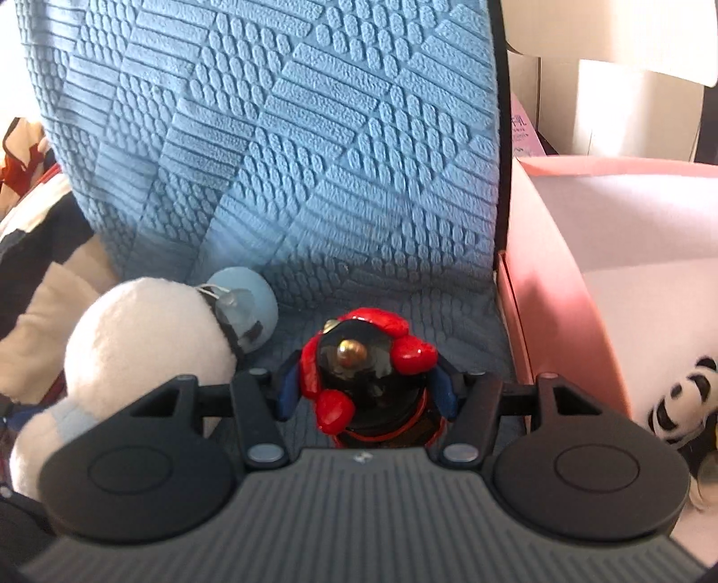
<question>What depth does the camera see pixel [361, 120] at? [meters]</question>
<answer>0.177m.</answer>
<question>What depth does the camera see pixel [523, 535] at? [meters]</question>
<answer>0.036m.</answer>
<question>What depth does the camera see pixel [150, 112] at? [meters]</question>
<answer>0.174m.</answer>
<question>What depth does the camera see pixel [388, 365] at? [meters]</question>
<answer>0.113m.</answer>
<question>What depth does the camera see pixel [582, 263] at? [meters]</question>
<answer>0.218m.</answer>
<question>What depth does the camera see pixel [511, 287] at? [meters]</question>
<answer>0.230m.</answer>
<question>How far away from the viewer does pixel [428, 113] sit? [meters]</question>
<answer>0.170m.</answer>
